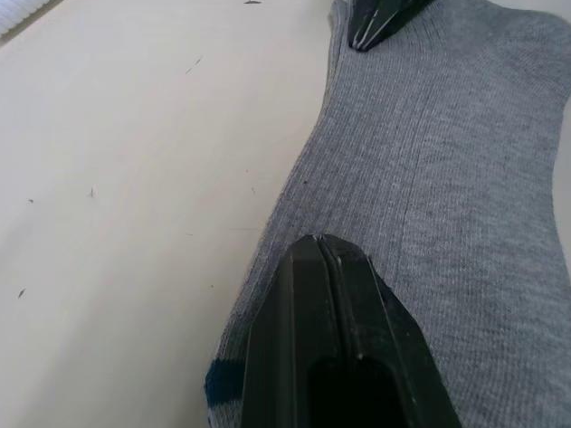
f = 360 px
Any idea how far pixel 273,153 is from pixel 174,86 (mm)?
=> 52 mm
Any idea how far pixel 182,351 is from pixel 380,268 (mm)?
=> 54 mm
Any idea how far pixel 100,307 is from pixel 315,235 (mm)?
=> 61 mm
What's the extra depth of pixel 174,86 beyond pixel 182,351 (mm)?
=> 48 mm
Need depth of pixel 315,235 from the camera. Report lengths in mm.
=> 94 mm
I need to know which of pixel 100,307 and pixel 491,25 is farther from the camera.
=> pixel 491,25
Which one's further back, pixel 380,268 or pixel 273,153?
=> pixel 273,153
